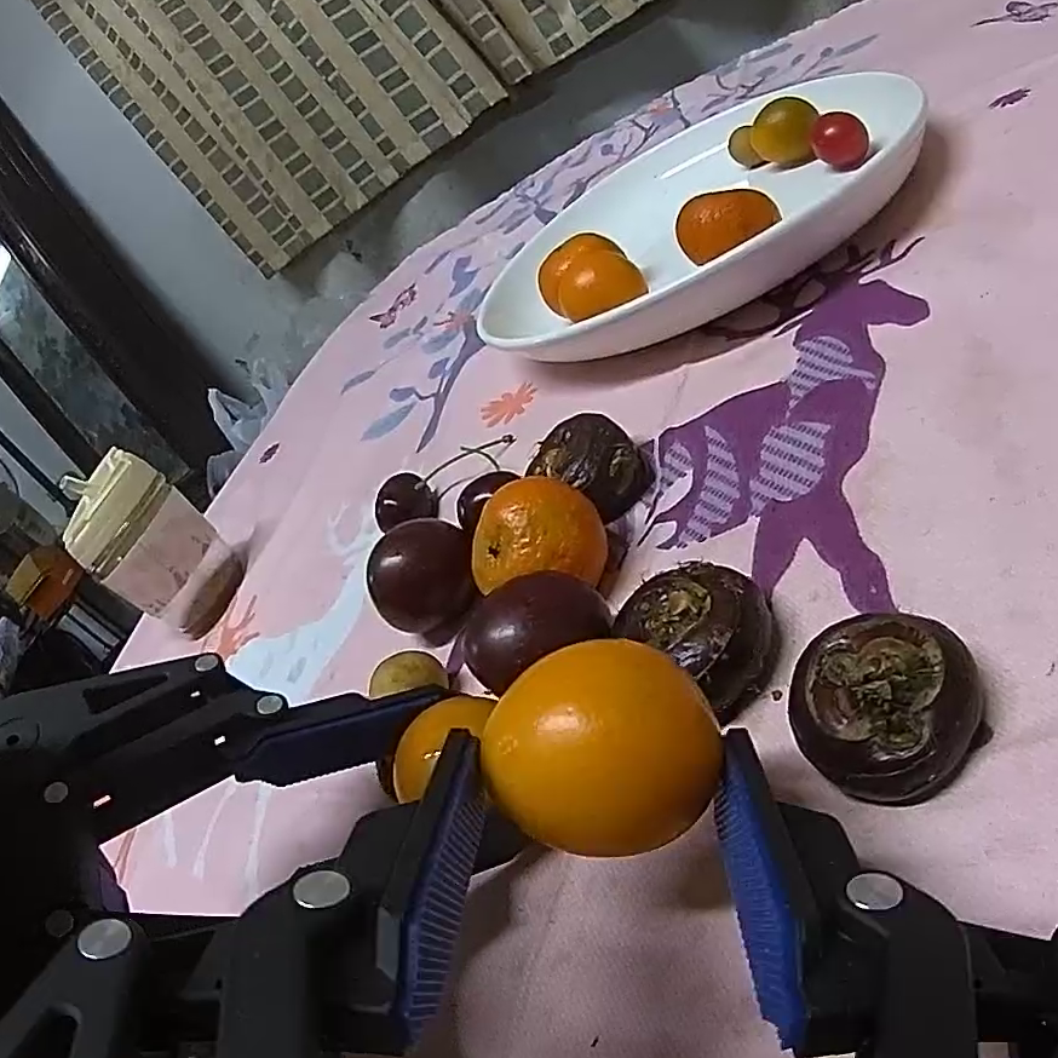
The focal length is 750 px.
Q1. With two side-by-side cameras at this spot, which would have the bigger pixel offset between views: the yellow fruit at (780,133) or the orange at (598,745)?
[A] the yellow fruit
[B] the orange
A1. [B] the orange

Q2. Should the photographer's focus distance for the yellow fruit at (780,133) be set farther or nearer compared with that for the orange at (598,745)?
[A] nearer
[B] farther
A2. [B] farther

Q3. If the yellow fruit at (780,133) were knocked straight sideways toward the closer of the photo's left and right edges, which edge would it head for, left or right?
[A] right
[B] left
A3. [A] right

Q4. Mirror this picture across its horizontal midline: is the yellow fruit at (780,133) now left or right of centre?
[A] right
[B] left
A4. [A] right

